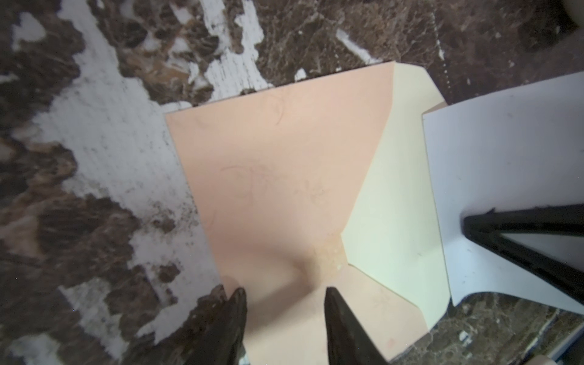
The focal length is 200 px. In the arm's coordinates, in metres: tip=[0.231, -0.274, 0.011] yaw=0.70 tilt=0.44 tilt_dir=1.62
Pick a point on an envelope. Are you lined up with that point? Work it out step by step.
Envelope: pixel (305, 160)
Where the gripper would land: (277, 289)
Offset right in the image ≈ 0.013 m
Offset up in the image ≈ 0.059 m
Image right, in the arm's axes = (cos(yaw), sin(yaw)) = (cos(0.70), sin(0.70)) = (0.765, 0.644)
Image up, in the arm's axes = (-sin(yaw), cos(yaw)) = (-0.644, 0.765)
Move = offset right · image right + offset up · image up = 0.013 · (0.765, 0.644) + 0.059 · (-0.644, 0.765) = (-0.028, 0.054) m
New position = tip + move = (0.231, -0.274) + (-0.028, 0.054) = (0.203, -0.220) m
Length of the move = √((-0.028)² + 0.054²) = 0.061 m
Lined up (within 0.02 m)? 0.061 ≥ 0.02, so no
